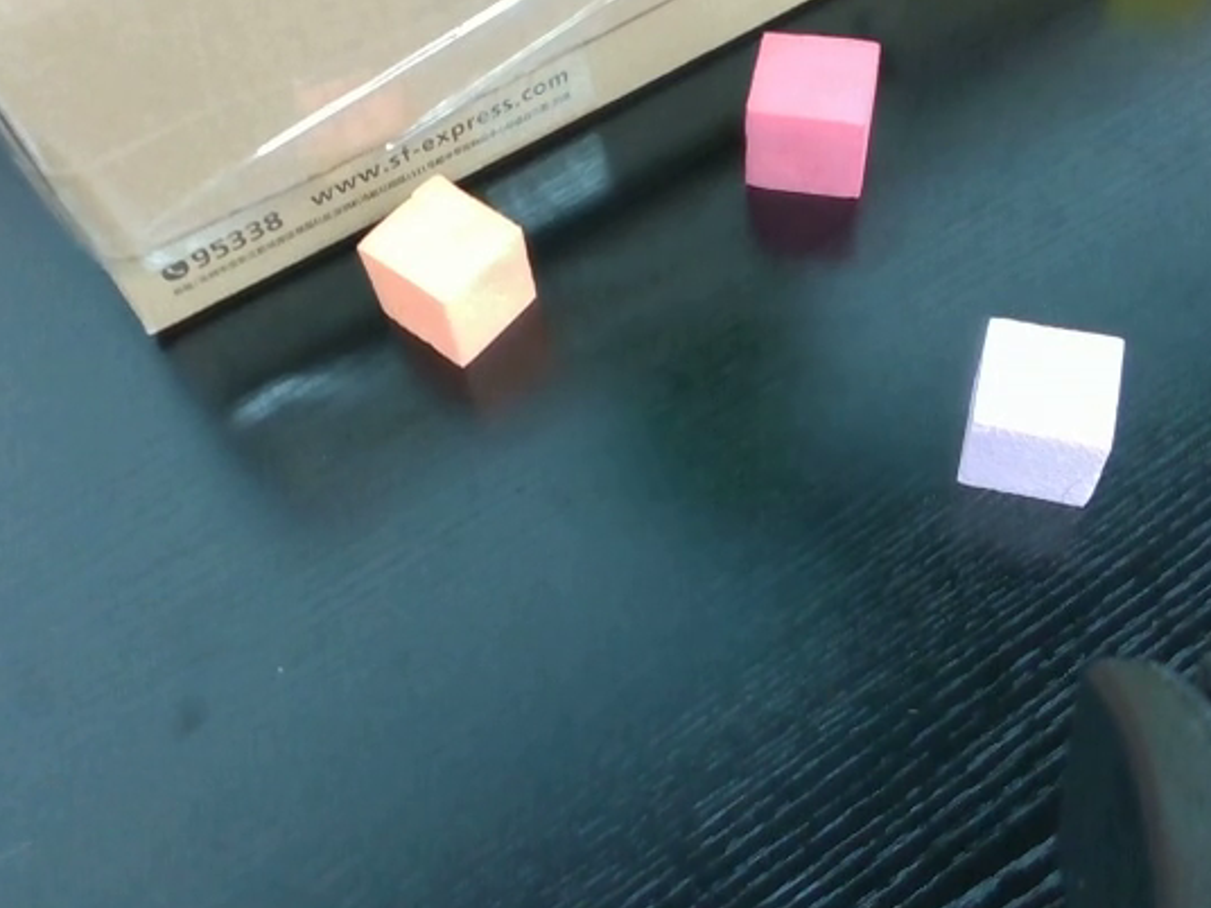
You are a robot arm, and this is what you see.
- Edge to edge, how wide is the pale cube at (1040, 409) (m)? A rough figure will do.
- I'd say 0.04 metres.
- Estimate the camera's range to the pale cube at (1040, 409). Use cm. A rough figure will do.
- It's 37 centimetres away.
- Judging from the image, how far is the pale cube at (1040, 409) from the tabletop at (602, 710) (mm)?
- 144 millimetres or so.
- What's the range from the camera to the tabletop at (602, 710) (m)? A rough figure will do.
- 0.37 metres, roughly.
